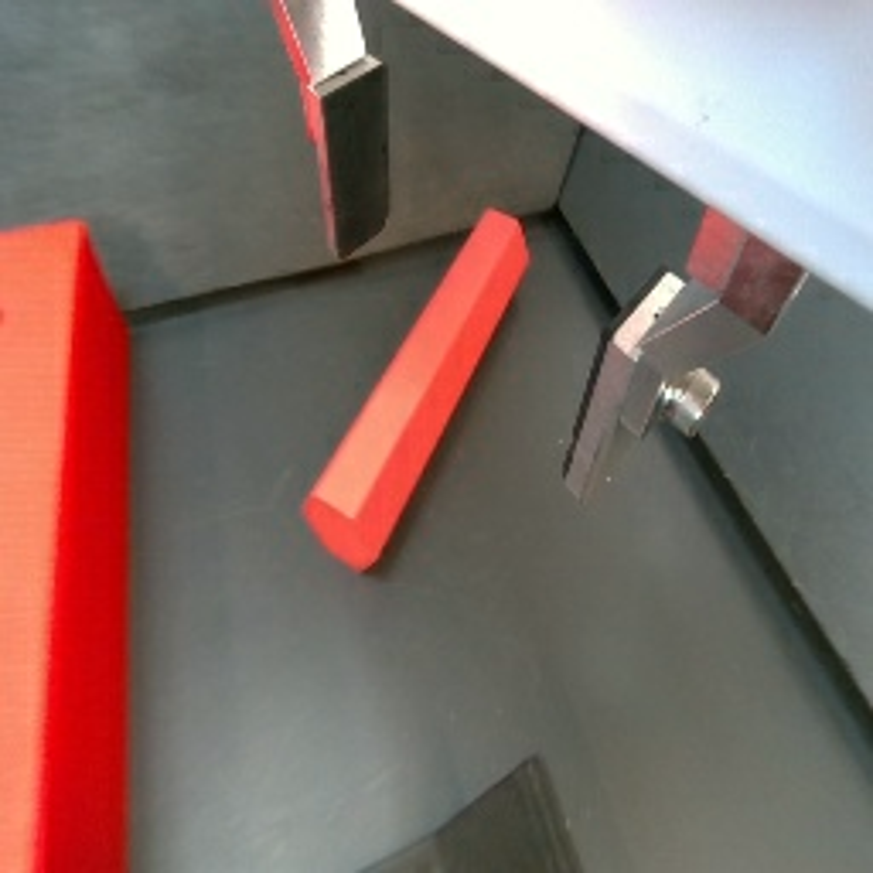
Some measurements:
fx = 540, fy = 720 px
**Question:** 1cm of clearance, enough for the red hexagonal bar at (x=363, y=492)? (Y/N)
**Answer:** N.

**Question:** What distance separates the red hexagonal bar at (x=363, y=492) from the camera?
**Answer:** 18.8cm.

